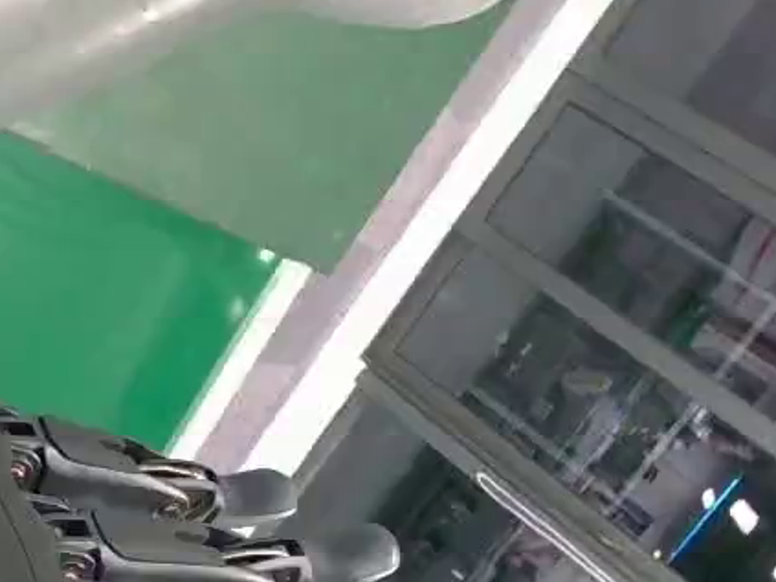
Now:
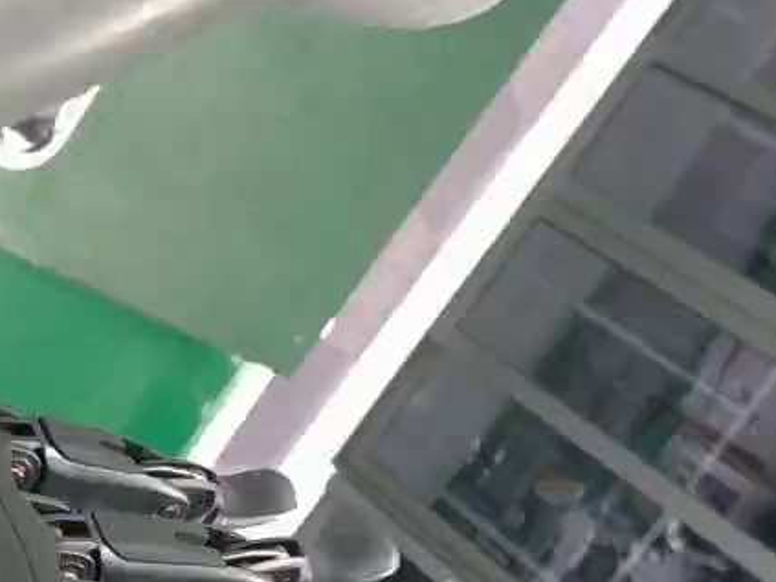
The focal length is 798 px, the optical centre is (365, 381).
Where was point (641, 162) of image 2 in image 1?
[676, 40]
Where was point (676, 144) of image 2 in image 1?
[714, 18]
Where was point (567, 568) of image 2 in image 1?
[593, 458]
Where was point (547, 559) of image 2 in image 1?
[574, 449]
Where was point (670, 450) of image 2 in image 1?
[699, 341]
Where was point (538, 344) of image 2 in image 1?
[567, 235]
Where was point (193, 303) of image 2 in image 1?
[236, 204]
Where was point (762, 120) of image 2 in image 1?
out of view
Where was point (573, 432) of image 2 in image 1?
[601, 324]
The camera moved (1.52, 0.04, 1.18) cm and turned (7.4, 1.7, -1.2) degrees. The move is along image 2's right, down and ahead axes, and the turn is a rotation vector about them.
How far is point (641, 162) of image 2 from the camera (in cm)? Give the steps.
Same point in image 1: (676, 40)
Lens distortion: small
Corrected for the turn = (676, 40) rotated by (-7.4, -1.7, 1.2) degrees = (642, 165)
Parallax in y = 165 - 162 = 3 px, too small to triangulate
Estimated depth: about 261.4 cm
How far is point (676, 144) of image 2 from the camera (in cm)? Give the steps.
Same point in image 1: (714, 18)
Lens distortion: small
Corrected for the turn = (714, 18) rotated by (-7.4, -1.7, 1.2) degrees = (677, 146)
Parallax in y = 146 - 144 = 2 px, too small to triangulate
Estimated depth: about 258.7 cm
